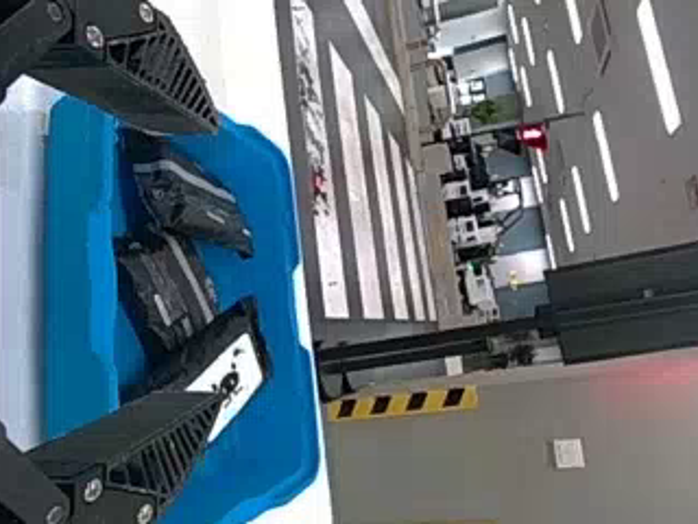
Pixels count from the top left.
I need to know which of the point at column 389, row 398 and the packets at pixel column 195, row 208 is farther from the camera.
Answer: the point at column 389, row 398
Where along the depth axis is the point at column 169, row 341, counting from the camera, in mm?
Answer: about 356 mm
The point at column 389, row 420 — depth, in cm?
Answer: about 239.7 cm
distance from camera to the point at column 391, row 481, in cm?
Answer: about 234.5 cm
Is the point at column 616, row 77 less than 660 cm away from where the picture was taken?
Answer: yes
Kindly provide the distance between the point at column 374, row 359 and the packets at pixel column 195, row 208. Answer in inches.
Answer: about 87.9 in
